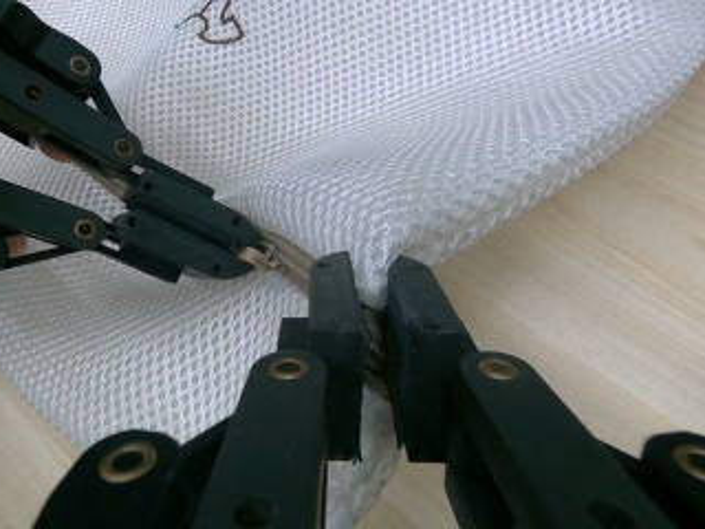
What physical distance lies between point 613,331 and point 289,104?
0.533 feet

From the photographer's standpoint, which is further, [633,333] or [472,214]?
[633,333]

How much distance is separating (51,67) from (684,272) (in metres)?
0.230

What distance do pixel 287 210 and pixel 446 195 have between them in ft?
0.155

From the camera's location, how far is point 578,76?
183 millimetres

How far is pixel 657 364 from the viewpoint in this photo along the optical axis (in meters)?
0.181

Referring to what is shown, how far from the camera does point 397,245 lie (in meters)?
0.111

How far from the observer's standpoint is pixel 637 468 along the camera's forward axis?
0.060 meters

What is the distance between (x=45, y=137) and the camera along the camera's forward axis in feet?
0.428

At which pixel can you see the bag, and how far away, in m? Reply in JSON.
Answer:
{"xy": [472, 146], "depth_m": 0.158}

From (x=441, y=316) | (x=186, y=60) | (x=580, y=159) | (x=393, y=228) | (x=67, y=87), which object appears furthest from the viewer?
(x=186, y=60)

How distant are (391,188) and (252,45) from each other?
0.420 feet

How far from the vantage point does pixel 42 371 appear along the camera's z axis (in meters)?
0.168

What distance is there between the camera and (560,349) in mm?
184

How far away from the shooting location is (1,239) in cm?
12.0

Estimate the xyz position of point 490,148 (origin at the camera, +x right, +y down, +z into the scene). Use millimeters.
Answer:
(43, -36, 152)

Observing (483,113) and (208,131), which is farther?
(208,131)

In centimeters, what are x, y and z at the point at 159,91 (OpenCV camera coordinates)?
(-8.7, -7.8, 21.0)
